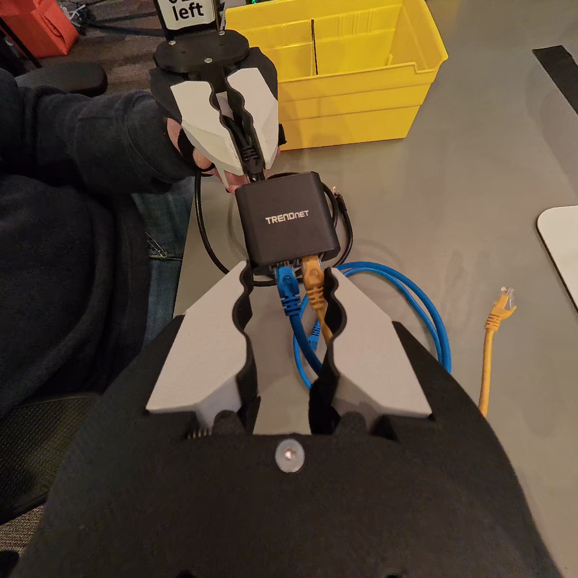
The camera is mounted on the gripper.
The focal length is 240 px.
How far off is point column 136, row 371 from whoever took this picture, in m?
0.071 meters
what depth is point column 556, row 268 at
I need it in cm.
27.4 centimeters
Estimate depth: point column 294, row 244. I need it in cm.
13.5 centimeters
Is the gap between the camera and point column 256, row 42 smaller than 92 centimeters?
Yes
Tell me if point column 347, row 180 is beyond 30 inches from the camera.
No
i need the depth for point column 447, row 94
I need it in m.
0.401 meters
